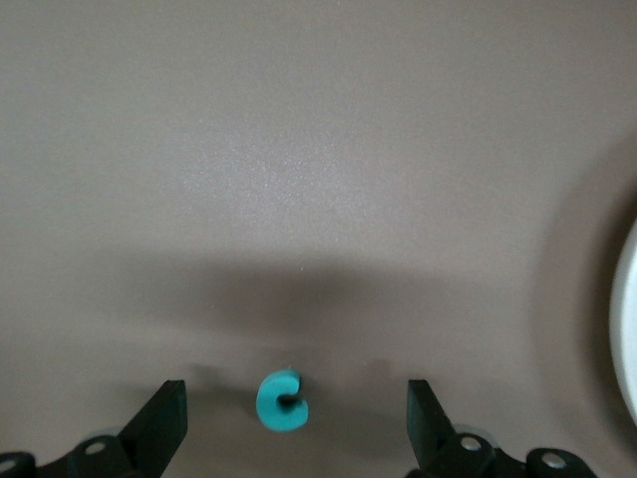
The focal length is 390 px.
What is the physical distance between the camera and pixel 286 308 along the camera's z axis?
0.591 feet

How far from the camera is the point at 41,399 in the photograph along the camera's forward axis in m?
0.172

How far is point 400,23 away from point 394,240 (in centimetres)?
10.3

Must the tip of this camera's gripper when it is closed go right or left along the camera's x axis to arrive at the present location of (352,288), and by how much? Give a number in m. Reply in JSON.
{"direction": "right", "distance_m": 0.025}

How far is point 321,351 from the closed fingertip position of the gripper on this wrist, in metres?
0.023

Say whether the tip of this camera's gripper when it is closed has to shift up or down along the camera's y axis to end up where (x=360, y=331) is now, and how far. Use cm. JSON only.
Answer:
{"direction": "up", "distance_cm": 2.1}

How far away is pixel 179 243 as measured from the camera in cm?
17.6

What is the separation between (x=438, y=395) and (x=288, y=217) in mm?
112

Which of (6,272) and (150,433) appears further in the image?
(6,272)

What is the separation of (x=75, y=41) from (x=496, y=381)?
0.827 ft

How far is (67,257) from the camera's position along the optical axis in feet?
0.564

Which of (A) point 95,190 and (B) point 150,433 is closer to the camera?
(B) point 150,433

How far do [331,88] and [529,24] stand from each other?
102mm

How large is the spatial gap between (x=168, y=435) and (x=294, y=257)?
0.086 metres

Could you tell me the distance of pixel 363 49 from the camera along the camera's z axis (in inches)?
7.09

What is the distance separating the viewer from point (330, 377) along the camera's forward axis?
182mm

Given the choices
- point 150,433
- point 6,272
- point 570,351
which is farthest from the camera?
point 570,351

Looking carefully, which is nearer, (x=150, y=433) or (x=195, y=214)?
(x=150, y=433)

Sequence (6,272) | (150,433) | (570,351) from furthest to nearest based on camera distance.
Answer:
(570,351) > (6,272) > (150,433)

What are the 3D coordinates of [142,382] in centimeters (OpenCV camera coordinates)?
(-8.2, 6.4, 17.5)

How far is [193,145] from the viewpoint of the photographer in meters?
0.175

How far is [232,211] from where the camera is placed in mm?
177

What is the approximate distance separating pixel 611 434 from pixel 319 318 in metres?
0.159

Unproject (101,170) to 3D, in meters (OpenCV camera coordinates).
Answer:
(-0.099, -0.033, 0.172)

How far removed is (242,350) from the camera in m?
0.179

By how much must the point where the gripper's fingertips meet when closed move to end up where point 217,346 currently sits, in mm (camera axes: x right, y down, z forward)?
(-38, -15, 14)

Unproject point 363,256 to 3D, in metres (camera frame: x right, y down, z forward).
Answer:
(0.020, 0.006, 0.182)
